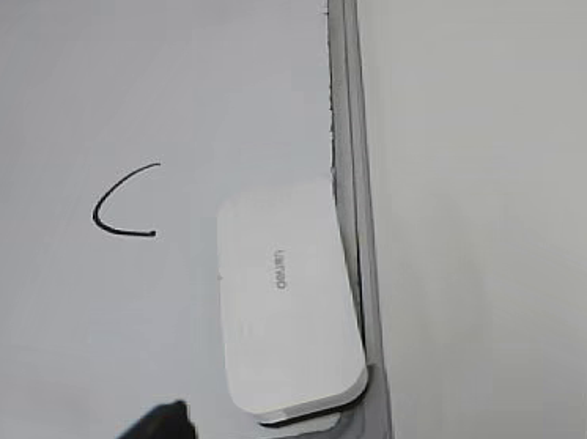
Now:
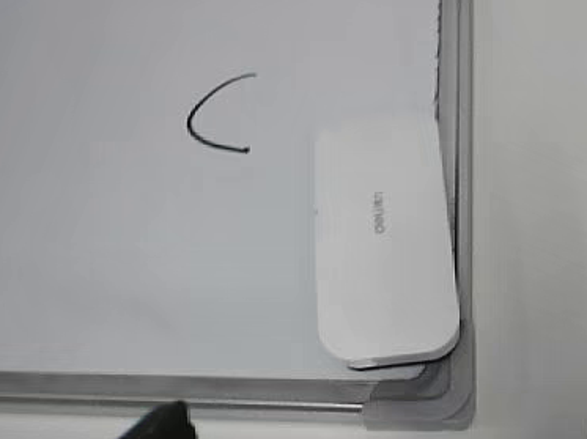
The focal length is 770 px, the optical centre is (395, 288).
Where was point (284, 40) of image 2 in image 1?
[185, 131]
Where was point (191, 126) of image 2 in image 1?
[97, 217]
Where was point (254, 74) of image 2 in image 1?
[158, 164]
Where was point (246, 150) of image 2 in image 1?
[152, 233]
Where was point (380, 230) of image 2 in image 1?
[281, 286]
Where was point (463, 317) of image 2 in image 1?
[371, 362]
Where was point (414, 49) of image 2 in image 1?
[309, 126]
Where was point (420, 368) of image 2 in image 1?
[335, 418]
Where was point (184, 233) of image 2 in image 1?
[94, 319]
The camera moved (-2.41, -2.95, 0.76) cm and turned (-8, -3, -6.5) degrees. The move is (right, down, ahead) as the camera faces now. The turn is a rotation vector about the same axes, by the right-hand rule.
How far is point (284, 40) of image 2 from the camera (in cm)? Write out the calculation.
Same point in image 1: (185, 131)
Lens distortion: small
Without the rotation = (185, 131) rotated by (8, 3, 6.5) degrees = (246, -4)
Shift in y = -4 - 40 = -44 px
Pixels from centre = -4 - 288 = -292 px
Depth = (focal length * move down - pixels from centre * move ahead) / shift = (770 * (-2.95) - (-292) * 0.76) / (-44) = (-2271.5 - (-221.92)) / (-44) = -2049.58 / (-44) = 46.6 cm
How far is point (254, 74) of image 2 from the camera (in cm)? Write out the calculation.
Same point in image 1: (158, 164)
Lens distortion: small
Without the rotation = (158, 164) rotated by (8, 3, 6.5) degrees = (216, 29)
Shift in y = 29 - 74 = -45 px
Pixels from centre = 29 - 288 = -259 px
Depth = (focal length * move down - pixels from centre * move ahead) / shift = (770 * (-2.95) - (-259) * 0.76) / (-45) = (-2271.5 - (-196.84)) / (-45) = -2074.66 / (-45) = 46.1 cm
